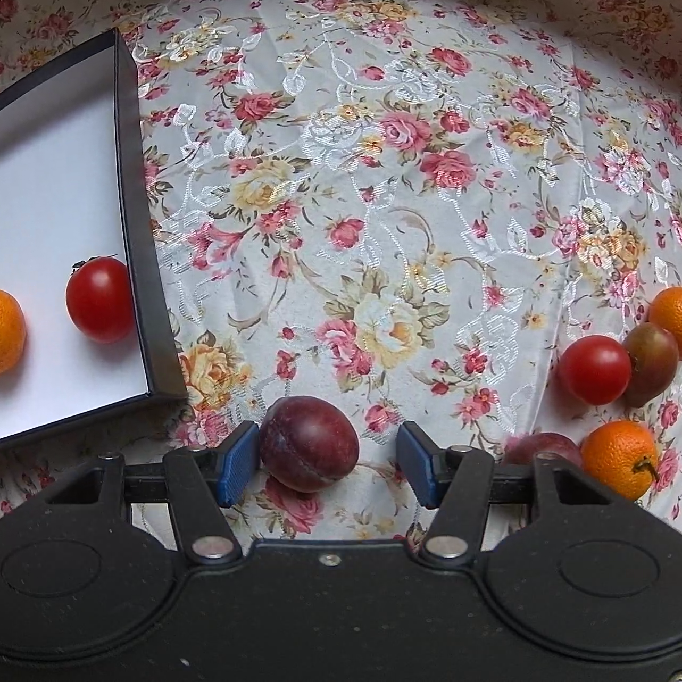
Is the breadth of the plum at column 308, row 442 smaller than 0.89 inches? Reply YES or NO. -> NO
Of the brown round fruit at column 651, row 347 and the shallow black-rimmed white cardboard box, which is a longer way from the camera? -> shallow black-rimmed white cardboard box
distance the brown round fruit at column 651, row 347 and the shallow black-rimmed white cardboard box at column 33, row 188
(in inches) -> 13.5
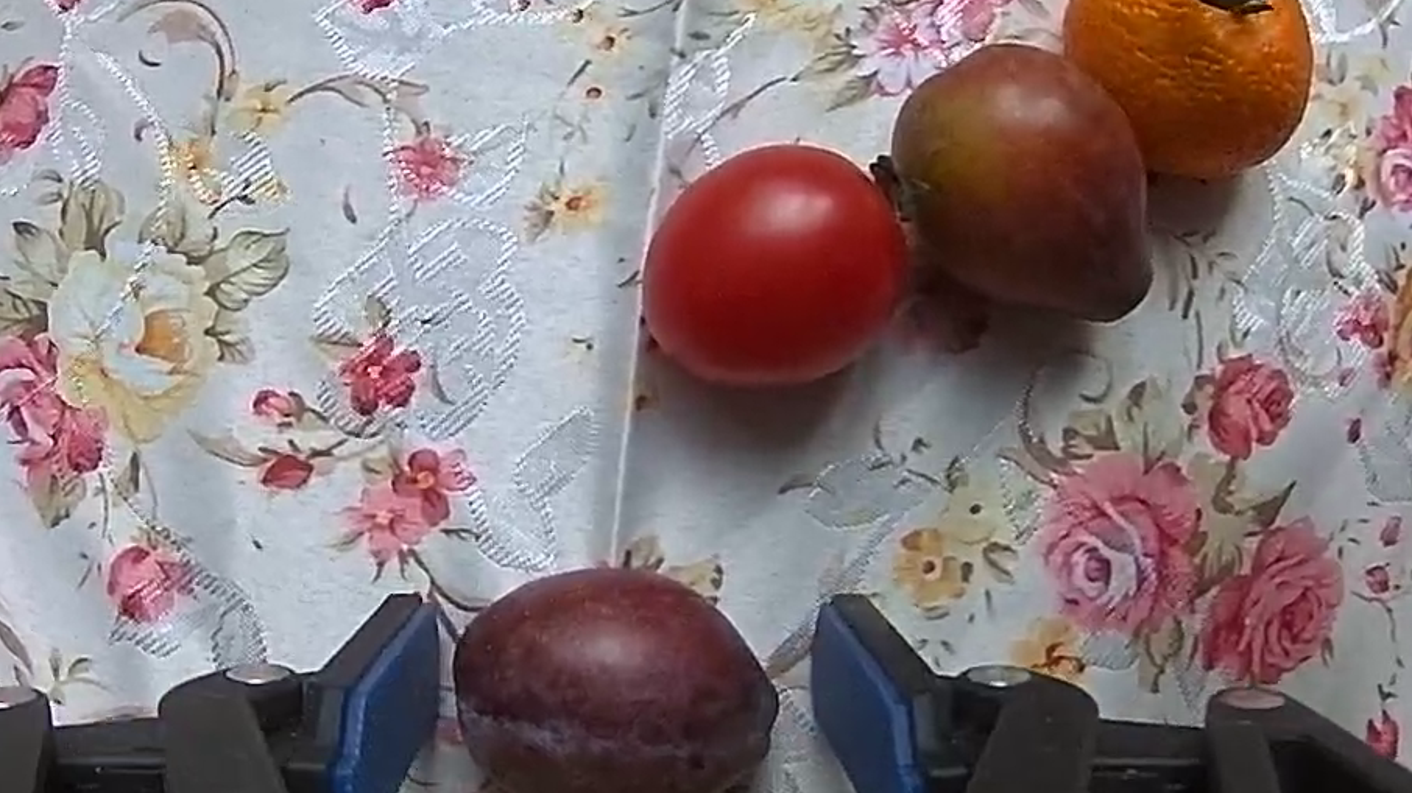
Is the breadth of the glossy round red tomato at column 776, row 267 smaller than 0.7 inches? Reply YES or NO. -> NO
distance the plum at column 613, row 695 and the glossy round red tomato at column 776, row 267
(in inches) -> 2.2
